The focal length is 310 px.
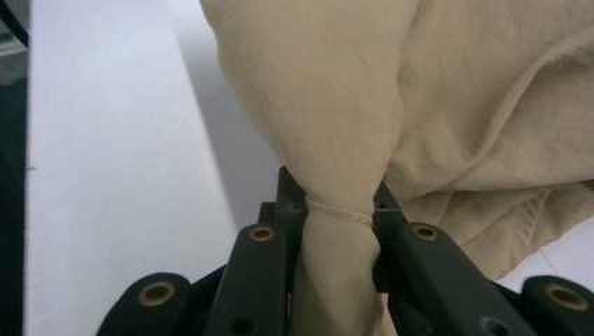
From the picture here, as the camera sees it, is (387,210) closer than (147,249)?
Yes

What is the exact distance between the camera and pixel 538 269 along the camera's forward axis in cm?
11.0

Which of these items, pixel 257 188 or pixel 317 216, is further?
pixel 257 188

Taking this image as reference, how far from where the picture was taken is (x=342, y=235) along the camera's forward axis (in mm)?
74

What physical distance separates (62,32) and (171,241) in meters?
0.15

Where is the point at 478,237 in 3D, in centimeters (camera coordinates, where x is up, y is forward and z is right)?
(-2.6, 11.2, 6.8)

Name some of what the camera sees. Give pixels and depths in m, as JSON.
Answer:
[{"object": "tan garment", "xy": [449, 105], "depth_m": 0.105}]

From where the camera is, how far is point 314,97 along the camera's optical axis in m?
0.08

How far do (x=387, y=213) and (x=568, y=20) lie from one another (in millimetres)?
99

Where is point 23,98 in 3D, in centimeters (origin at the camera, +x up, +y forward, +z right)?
(5.9, 25.8, -23.4)

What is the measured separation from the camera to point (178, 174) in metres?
0.14

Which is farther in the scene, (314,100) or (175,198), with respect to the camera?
(175,198)

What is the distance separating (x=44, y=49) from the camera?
0.17 m

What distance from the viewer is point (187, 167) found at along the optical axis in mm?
144

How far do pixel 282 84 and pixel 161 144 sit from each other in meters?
0.09

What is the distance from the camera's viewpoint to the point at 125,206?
0.14 metres

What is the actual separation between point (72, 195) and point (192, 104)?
0.227ft

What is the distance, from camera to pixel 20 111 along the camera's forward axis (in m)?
0.25
